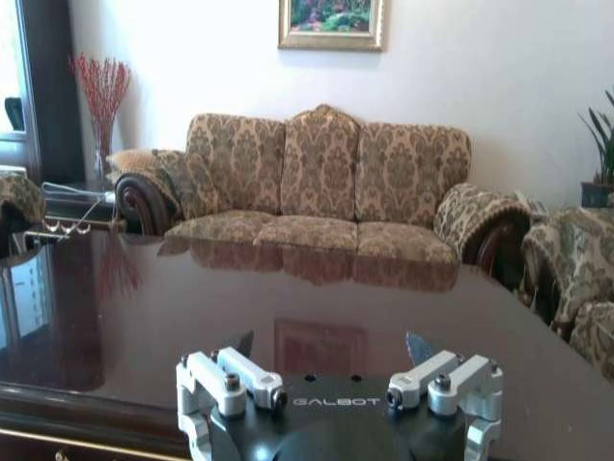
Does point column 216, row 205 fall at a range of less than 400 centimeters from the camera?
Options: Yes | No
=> Yes
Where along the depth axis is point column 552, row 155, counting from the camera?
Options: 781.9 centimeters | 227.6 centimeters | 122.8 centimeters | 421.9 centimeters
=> 227.6 centimeters
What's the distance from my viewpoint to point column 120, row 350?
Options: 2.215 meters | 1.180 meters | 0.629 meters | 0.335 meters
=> 0.629 meters
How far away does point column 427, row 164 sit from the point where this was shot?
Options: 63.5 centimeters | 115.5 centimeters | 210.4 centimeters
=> 210.4 centimeters
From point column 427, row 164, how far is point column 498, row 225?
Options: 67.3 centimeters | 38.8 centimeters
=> 67.3 centimeters
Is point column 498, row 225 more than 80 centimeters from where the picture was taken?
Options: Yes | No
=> Yes
